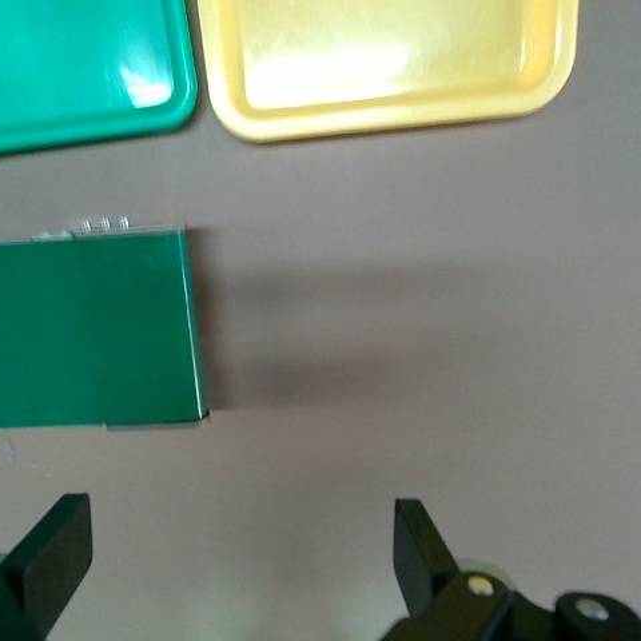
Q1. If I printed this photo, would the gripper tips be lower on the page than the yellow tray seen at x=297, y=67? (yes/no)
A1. Yes.

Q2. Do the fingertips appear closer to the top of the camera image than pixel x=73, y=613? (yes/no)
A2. Yes.

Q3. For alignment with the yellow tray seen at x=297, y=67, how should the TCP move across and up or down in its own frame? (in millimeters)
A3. Right by 25 millimeters; up by 230 millimeters.

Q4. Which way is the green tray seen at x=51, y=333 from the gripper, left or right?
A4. Left.

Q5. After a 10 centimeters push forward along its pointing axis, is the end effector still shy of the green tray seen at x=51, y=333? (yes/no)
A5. Yes.

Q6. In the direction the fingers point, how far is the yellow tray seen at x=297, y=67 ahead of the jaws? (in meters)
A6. About 0.264 meters.

